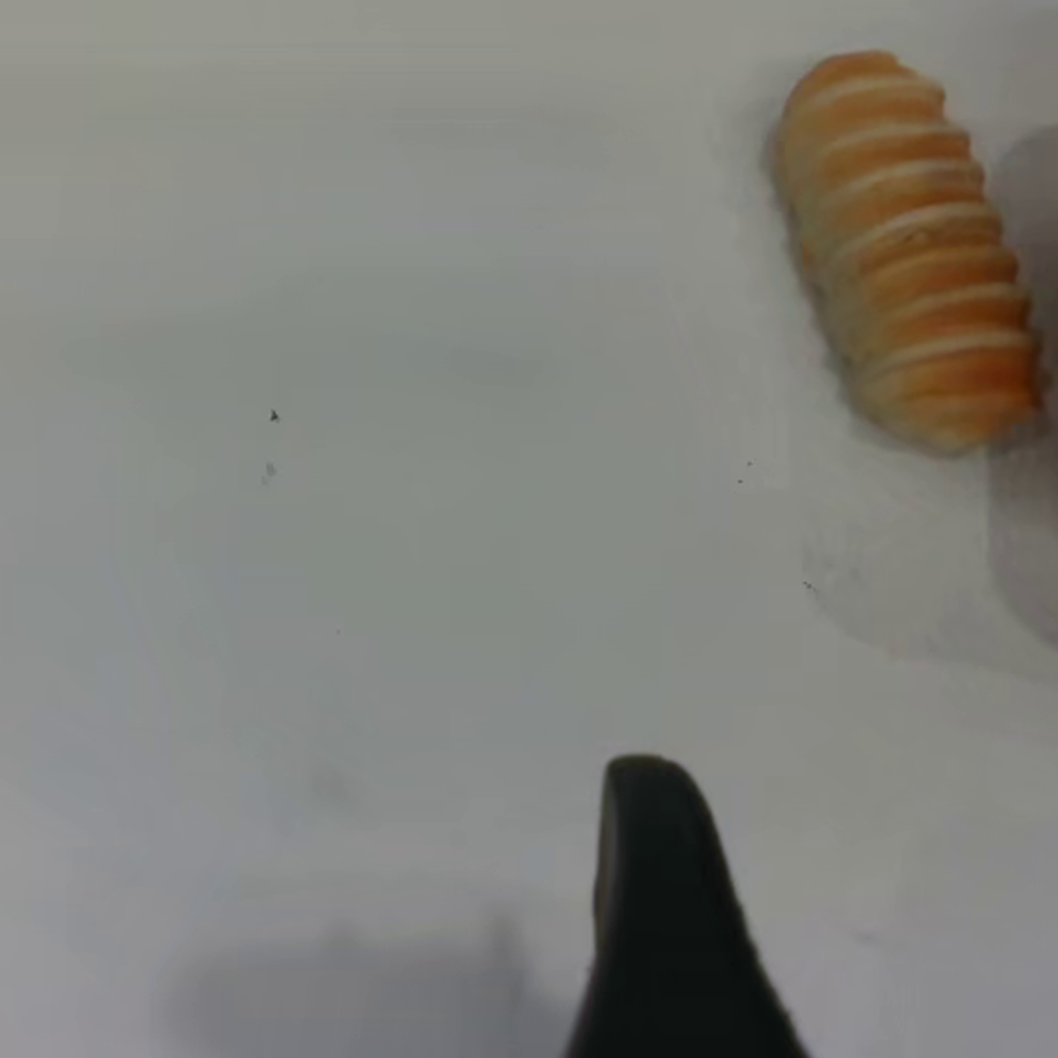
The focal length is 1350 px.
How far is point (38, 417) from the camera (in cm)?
47.9
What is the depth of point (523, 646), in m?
0.446
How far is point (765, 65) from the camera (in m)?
0.514
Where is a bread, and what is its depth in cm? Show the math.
Pixel: (911, 270)
Opposite edges: (831, 60), (978, 443)
Span in the image = √((978 - 831)² + (443 - 60)²) = 410 px
True span ≈ 14.5 cm
Distance = focal length · true span / span in the image = 1350 · 14.5 / 410 = 47.7 cm
